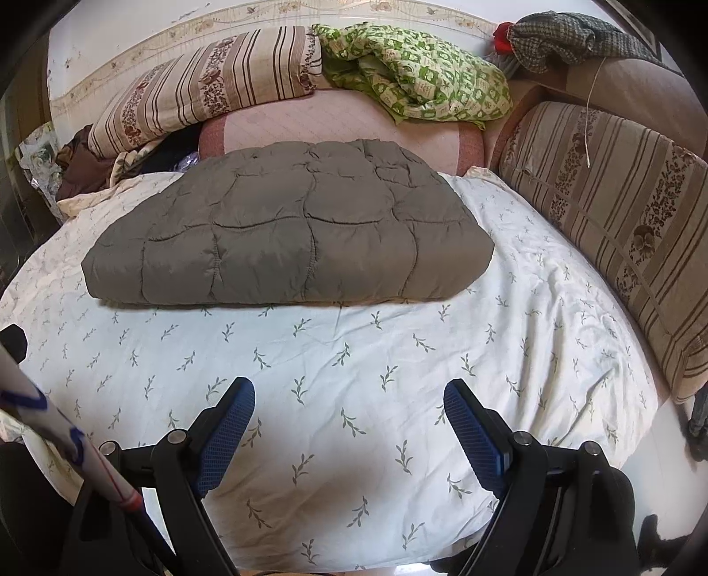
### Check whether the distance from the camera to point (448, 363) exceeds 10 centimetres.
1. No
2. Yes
2

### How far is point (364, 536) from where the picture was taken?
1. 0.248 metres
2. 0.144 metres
2

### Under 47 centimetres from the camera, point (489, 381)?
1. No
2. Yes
2

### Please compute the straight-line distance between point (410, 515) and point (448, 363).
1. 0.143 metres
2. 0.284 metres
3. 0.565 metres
1

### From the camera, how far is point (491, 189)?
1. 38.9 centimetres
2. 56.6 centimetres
2

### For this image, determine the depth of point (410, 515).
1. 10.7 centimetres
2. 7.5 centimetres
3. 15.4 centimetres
3

